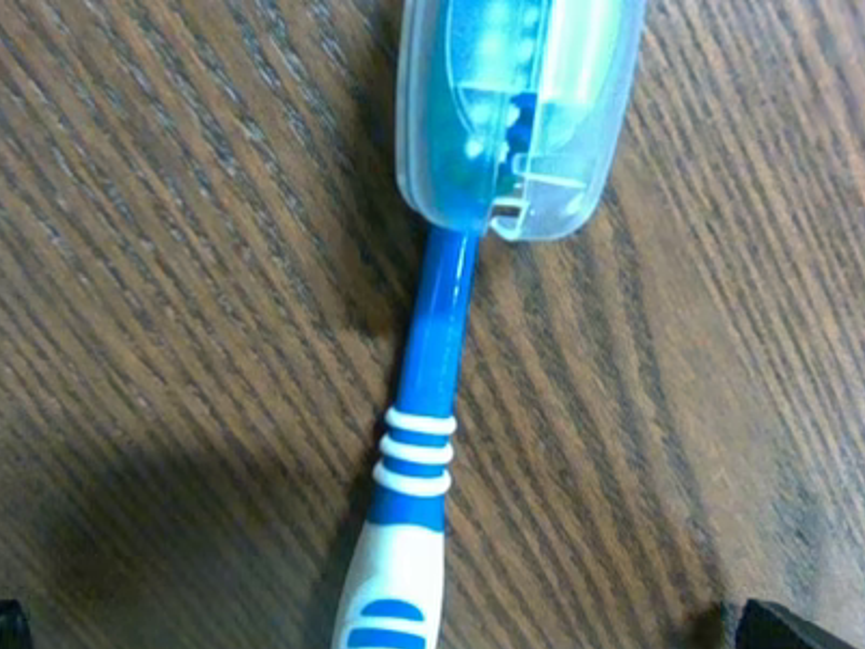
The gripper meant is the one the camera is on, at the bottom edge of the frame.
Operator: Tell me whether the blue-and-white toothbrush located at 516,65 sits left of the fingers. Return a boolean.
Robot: false
